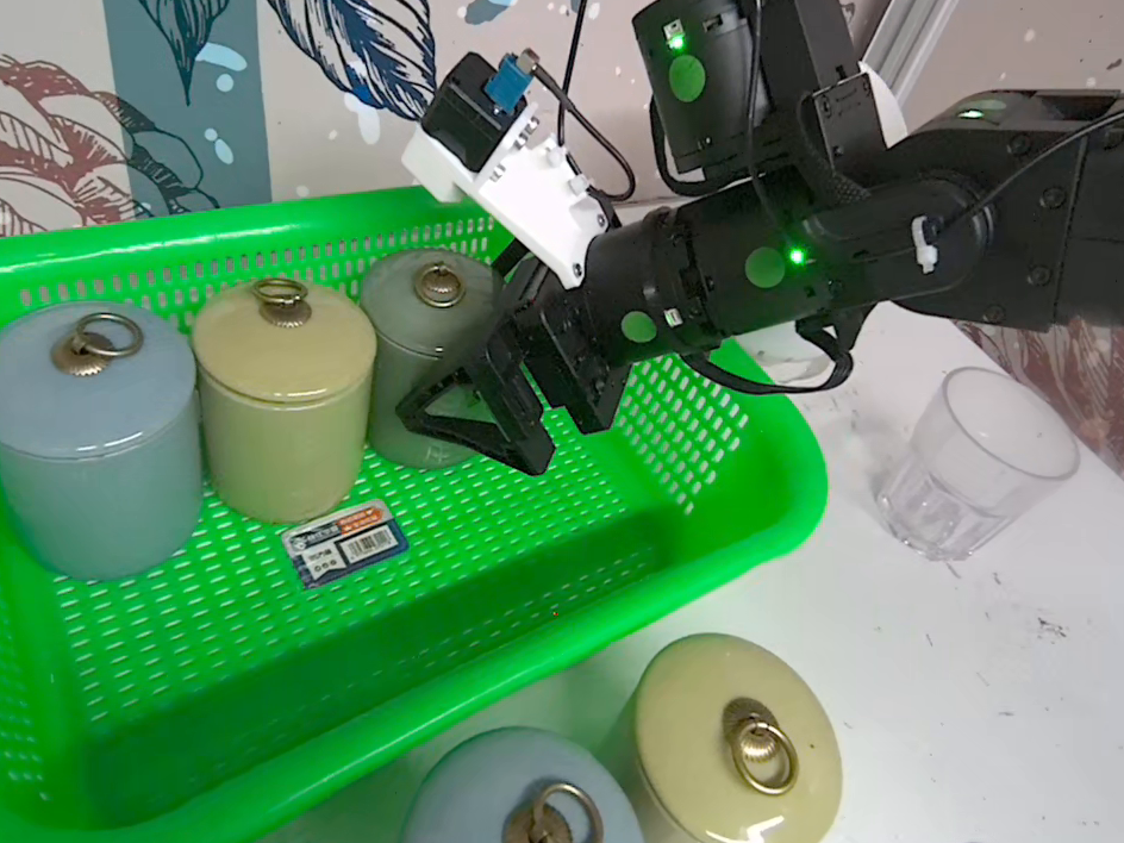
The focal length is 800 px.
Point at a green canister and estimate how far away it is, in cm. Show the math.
Position in the image: (429, 295)
Endpoints: (400, 464), (435, 249)
Size in the image = √((435 - 400)² + (464 - 249)²) = 218 px
Real size ≈ 10.9 cm
Distance from the camera = focal length · real size / size in the image = 800 · 10.9 / 218 = 40.0 cm
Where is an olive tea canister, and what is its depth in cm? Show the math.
Position in the image: (286, 339)
Endpoints: (276, 278), (306, 519)
Size in the image = √((306 - 276)² + (519 - 278)²) = 243 px
Real size ≈ 11.0 cm
Distance from the camera = focal length · real size / size in the image = 800 · 11.0 / 243 = 36.2 cm
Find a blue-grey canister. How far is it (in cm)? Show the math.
Position in the image: (80, 389)
Endpoints: (76, 304), (95, 579)
Size in the image = √((95 - 76)² + (579 - 304)²) = 276 px
Real size ≈ 11.1 cm
Distance from the camera = focal length · real size / size in the image = 800 · 11.1 / 276 = 32.2 cm
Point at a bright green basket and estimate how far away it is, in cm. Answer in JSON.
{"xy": [151, 712], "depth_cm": 32.9}
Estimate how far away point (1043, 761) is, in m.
0.425
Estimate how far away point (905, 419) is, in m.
0.594
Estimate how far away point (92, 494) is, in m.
0.315
